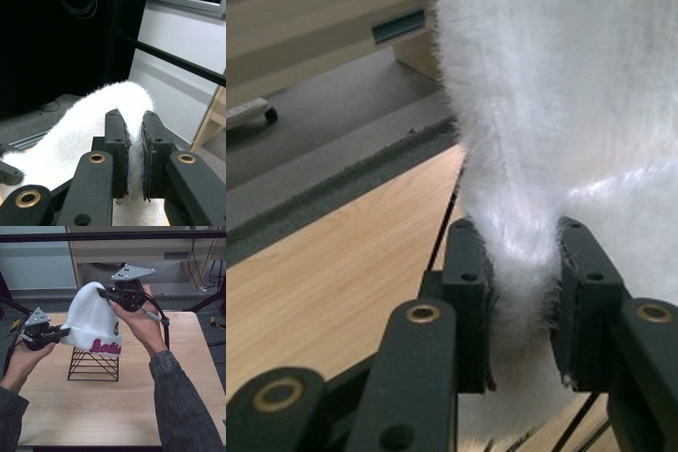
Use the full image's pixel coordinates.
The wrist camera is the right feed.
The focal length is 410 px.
Question: How far do you reckon point <601, 369> is from the white fabric at <639, 142>? Measure in centimeters. Answer in a sentence.
Answer: The distance separating point <601, 369> and the white fabric at <639, 142> is roughly 5.8 cm.

Question: In this picture, how far from the camera is the white fabric at <639, 142>? Measure in centimeters. Answer in a sentence.
Answer: From the viewpoint of this photo, the white fabric at <639, 142> is 10.2 cm away.

Question: Does point <398, 183> appear deeper in the image than point <374, 136>?
Answer: no

Question: Estimate the true distance between point <375, 125> and point <398, 183>. Measure in centimeters. Answer in a sentence.
Answer: Point <398, 183> lies at a distance from point <375, 125> of about 124.4 cm.

